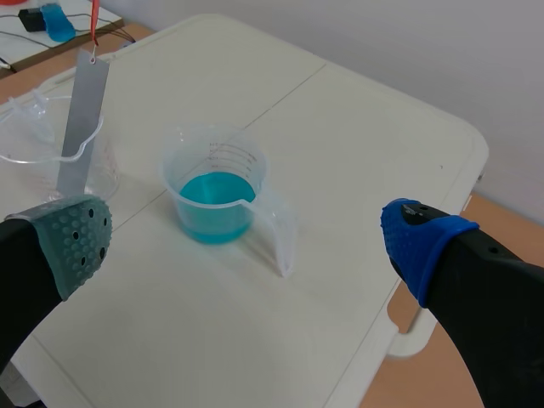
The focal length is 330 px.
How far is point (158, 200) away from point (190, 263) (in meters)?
0.09

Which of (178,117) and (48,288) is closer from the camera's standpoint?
(48,288)

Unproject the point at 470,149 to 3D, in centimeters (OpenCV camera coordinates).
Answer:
(25.5, -6.9, 43.4)

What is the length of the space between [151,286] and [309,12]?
1.974 ft

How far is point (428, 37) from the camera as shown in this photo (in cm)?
55.7

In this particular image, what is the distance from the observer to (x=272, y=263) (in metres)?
0.33

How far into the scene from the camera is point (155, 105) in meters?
0.45

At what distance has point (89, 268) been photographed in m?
0.10

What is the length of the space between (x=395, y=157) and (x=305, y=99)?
0.15 m

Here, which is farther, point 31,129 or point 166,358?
point 31,129

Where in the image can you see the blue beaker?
(213, 191)

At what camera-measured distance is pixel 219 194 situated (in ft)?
1.15

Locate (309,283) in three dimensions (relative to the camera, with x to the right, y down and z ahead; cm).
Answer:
(3.1, 7.8, 31.7)

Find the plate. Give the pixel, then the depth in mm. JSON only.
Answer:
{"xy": [82, 119], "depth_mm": 320}

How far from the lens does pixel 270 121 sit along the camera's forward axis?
447mm

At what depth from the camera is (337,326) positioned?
0.29 m

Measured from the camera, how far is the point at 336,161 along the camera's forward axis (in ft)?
1.34

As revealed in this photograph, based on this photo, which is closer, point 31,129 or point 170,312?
point 170,312

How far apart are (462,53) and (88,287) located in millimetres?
625
